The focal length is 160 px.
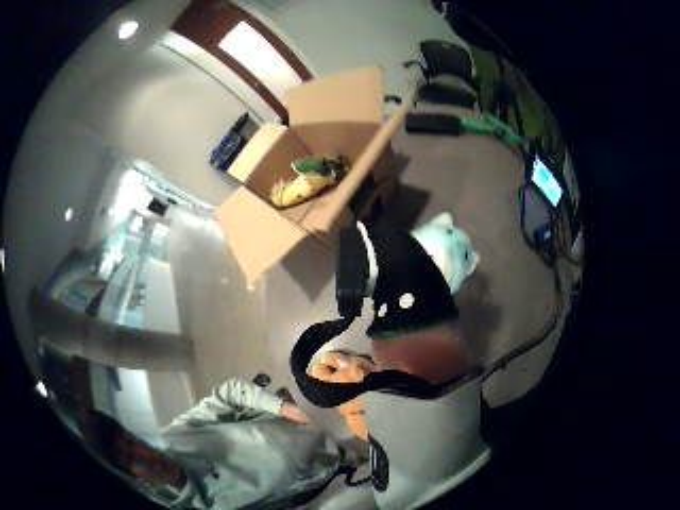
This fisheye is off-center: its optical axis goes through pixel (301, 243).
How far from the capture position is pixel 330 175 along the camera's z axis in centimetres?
38.3

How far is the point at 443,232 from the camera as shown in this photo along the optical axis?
194 millimetres

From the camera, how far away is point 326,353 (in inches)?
11.89

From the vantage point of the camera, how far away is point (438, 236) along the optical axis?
193mm

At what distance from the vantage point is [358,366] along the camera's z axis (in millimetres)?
229

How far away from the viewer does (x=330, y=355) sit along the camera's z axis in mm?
288
